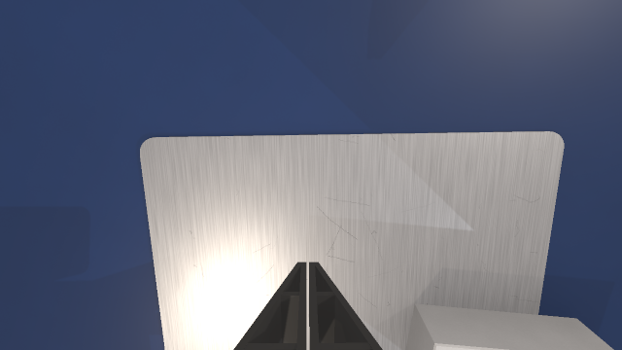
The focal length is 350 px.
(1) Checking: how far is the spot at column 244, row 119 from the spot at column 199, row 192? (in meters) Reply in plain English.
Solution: It comes to 0.045 m.
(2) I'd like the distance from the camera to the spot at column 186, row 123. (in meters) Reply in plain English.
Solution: Depth: 0.176 m.
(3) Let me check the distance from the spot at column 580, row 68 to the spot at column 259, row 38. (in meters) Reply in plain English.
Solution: approx 0.157 m
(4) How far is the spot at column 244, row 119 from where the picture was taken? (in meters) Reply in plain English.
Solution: Depth: 0.175 m.
